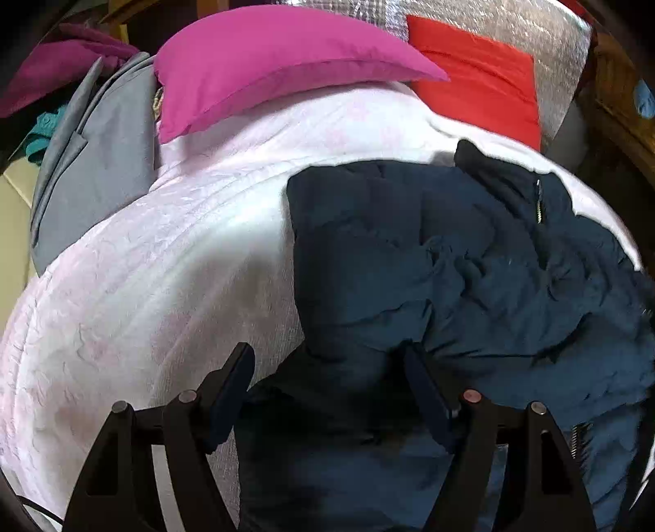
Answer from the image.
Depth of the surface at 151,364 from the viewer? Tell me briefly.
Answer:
Around 13.8 cm.
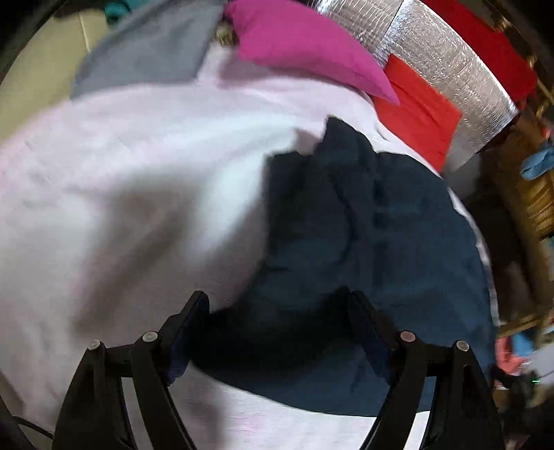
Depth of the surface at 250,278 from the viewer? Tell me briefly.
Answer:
Around 15.8 cm.
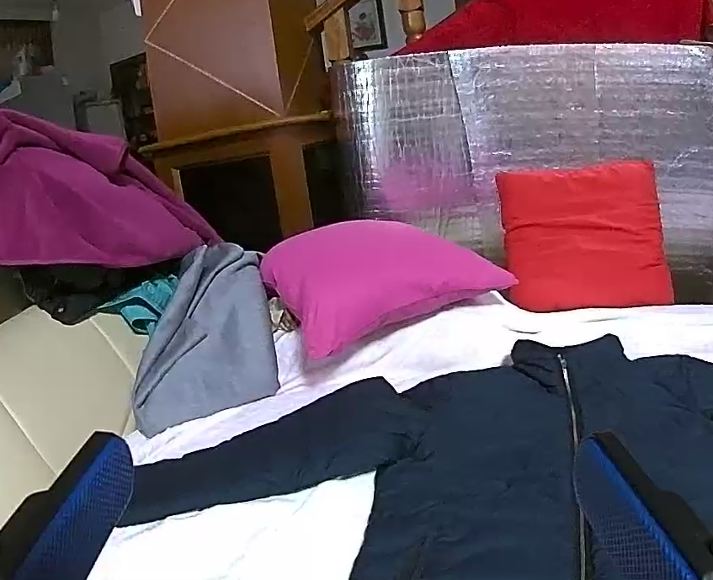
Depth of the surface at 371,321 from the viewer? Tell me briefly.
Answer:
Around 84.4 cm.
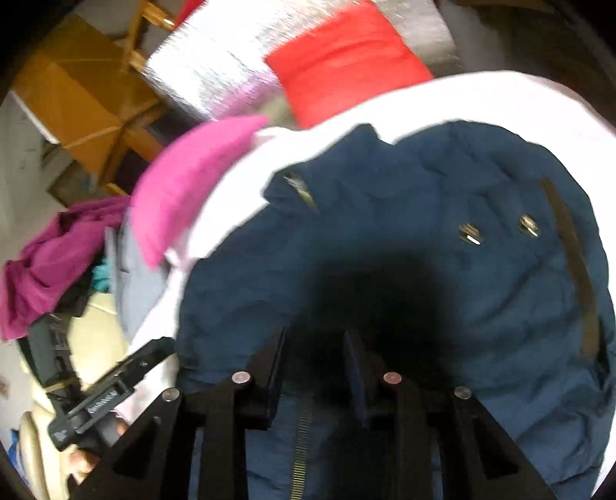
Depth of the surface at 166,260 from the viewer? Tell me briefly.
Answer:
Around 57.8 cm.
